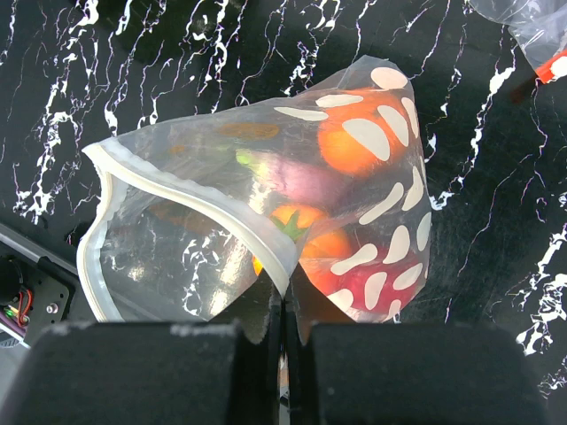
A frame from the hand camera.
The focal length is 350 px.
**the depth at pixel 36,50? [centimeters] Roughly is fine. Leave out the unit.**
46

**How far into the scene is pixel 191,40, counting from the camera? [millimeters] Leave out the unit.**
403

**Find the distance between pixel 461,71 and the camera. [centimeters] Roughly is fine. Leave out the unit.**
33

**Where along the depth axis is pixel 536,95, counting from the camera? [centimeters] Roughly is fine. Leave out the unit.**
32

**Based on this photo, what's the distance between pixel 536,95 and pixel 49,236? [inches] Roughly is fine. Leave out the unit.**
23

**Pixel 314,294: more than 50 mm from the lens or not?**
yes

